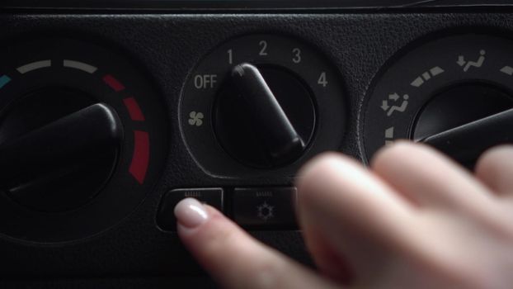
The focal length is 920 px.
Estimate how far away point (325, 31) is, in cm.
32.8
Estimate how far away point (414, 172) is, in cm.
22.8
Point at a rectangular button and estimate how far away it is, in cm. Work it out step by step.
Pixel: (182, 194)
Edge pixels: (157, 215), (222, 189)
Apparent span = √((222 − 157)² + (215 − 189)²) = 70 px
Physical span ≈ 2.4 cm
Depth = focal length × physical span / apparent span = 920 × 2.4 / 70 = 31.5 cm
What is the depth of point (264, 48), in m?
0.328
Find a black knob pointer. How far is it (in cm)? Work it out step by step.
Pixel: (264, 116)
Edge pixels: (241, 64), (285, 163)
Apparent span = √((285 − 241)² + (163 − 64)²) = 108 px
Physical span ≈ 3.7 cm
Depth = focal length × physical span / apparent span = 920 × 3.7 / 108 = 31.5 cm
